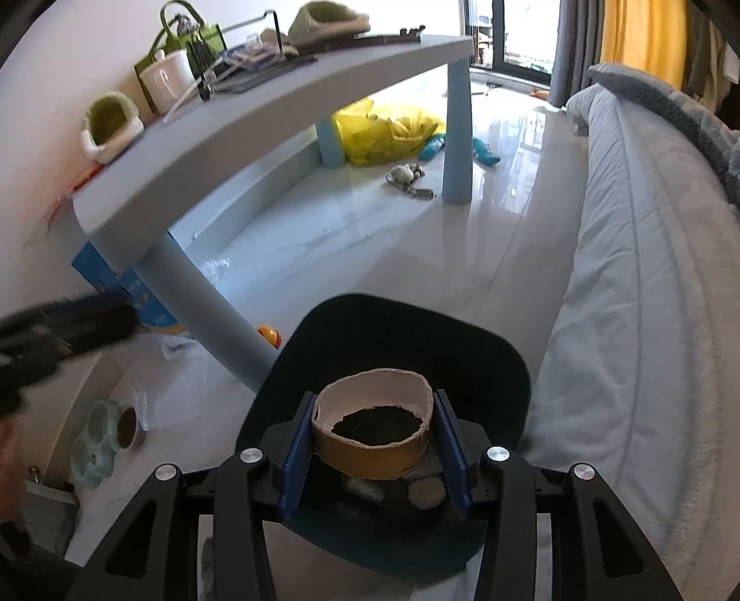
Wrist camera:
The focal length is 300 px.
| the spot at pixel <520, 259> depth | 0.637 m |
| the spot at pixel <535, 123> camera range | 1.082 m |
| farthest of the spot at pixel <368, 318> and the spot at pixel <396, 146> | the spot at pixel <396, 146> |
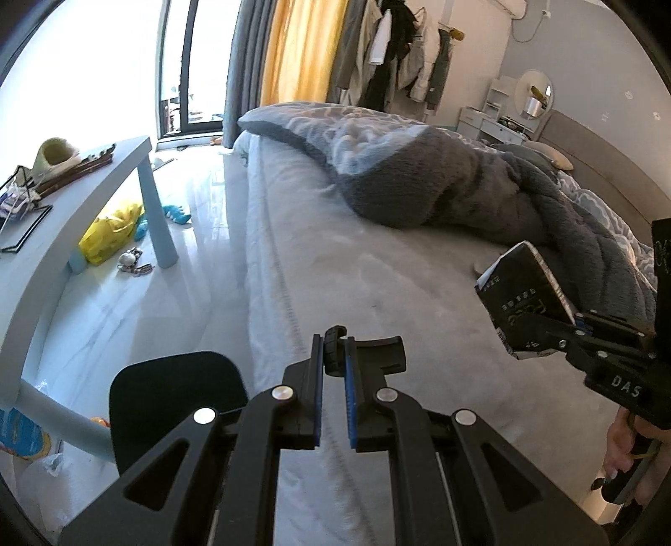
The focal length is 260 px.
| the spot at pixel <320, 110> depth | 0.655 m |
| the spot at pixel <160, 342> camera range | 0.584 m |
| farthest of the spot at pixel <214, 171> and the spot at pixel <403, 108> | the spot at pixel <403, 108> |
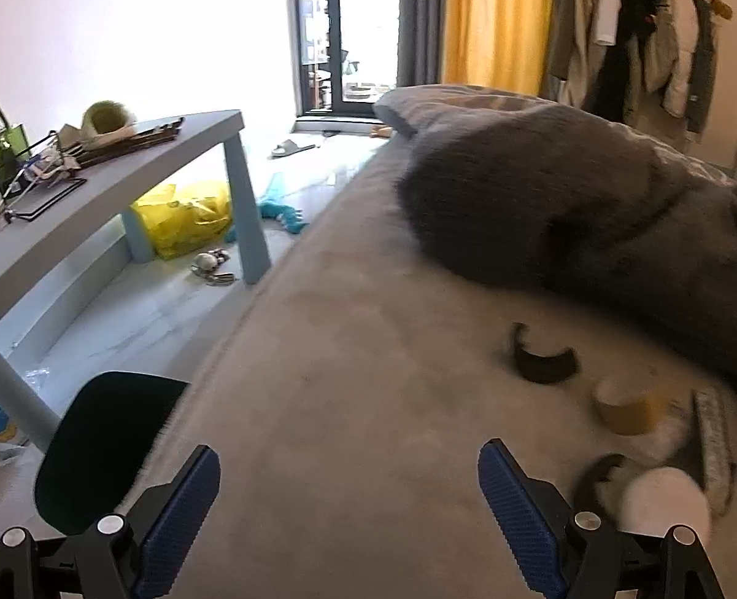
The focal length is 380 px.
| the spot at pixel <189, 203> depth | 1.054 m |
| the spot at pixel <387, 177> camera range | 0.435 m |
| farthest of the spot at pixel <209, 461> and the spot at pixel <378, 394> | the spot at pixel <378, 394> |
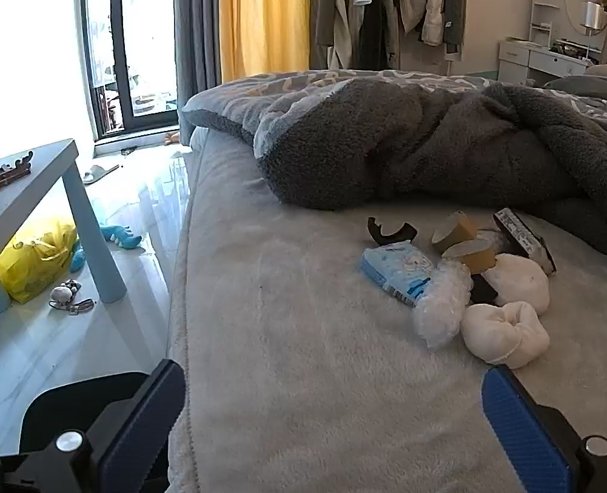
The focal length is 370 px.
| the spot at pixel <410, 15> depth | 1.746 m |
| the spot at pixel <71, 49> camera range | 1.625 m |
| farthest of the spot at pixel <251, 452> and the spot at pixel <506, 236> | the spot at pixel <506, 236> |
